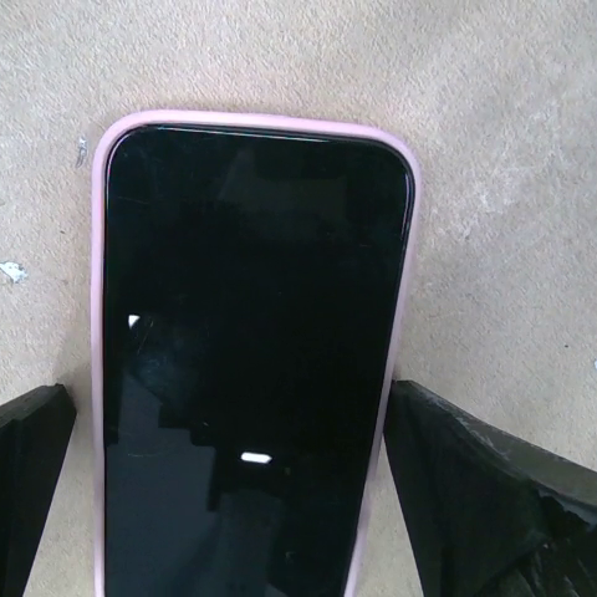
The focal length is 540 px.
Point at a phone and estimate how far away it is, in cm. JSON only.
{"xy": [253, 205], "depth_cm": 12.2}
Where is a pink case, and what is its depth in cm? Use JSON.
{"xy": [157, 117], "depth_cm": 12.3}
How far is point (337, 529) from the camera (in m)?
0.15
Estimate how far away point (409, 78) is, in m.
0.13
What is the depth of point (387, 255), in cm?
12.5
